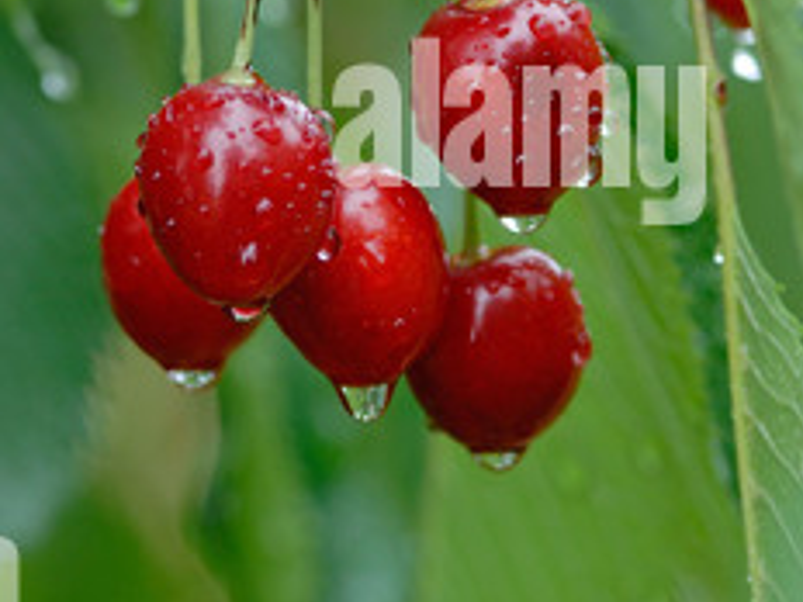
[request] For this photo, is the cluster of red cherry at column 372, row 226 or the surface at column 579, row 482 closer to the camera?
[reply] cluster of red cherry at column 372, row 226
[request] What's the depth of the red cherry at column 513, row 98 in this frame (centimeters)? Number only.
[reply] 29.8
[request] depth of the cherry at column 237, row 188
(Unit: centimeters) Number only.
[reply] 28.8
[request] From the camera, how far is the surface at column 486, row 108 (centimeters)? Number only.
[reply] 29.8
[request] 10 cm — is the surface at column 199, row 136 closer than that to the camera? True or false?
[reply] false
